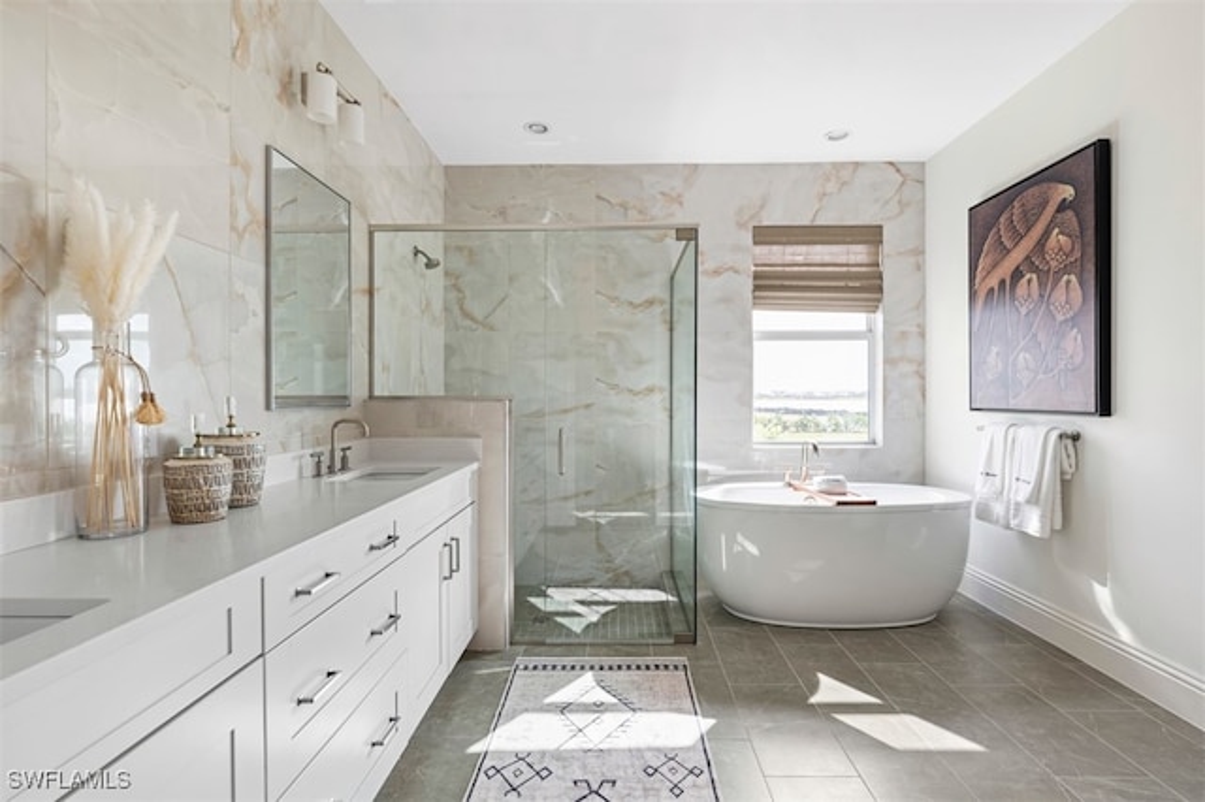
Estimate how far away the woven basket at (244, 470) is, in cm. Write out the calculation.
Edge pixels: (232, 432), (232, 509)
True size ≈ 19.6 cm
Size in the image = 509 − 432 = 77 px
Focal length ≈ 700 px
Depth = focal length × true size / size in the image = 700 × 19.6 / 77 = 178.2 cm
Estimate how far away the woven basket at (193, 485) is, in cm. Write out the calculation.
Edge pixels: (163, 489), (232, 489)
True size ≈ 15.0 cm
Size in the image = 232 − 163 = 69 px
Depth = focal length × true size / size in the image = 700 × 15.0 / 69 = 152.2 cm
